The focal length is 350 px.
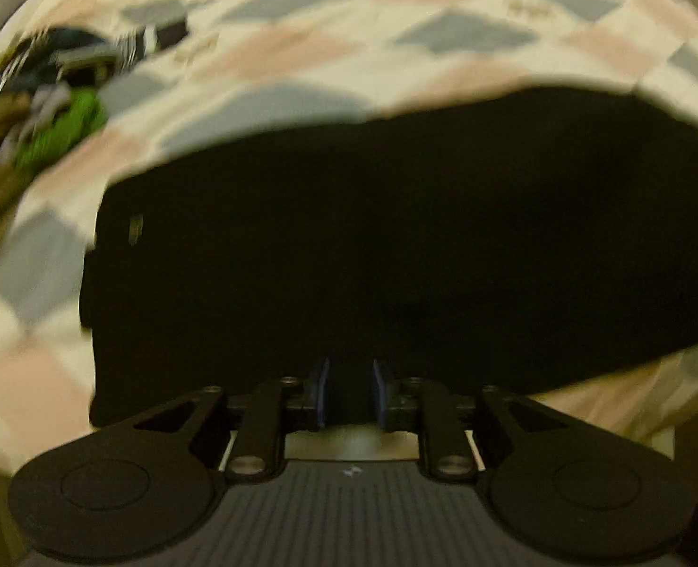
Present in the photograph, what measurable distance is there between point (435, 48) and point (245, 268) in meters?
0.31

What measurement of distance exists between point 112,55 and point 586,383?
0.65 m

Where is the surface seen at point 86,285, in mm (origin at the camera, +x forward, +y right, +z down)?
(250, -230, 1)

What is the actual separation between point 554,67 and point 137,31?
64.4cm

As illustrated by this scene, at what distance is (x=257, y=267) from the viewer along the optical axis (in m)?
0.23

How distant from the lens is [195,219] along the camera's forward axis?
0.25 metres

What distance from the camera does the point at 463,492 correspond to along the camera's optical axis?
0.05m

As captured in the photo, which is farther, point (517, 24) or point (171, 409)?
point (517, 24)

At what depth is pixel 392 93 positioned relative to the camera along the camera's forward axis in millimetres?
297

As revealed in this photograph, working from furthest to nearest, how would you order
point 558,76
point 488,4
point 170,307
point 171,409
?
point 488,4 → point 558,76 → point 170,307 → point 171,409

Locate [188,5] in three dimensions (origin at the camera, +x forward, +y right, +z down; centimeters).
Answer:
(45.5, -29.8, -51.5)

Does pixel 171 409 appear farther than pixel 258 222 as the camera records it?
No

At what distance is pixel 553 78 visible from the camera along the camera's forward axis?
28.6 cm

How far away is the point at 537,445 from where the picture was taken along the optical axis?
6.3cm

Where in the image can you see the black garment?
(382,243)

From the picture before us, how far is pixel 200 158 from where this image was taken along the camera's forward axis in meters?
0.27

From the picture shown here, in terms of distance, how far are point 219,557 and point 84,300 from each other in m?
0.30

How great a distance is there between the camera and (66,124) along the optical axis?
271 mm
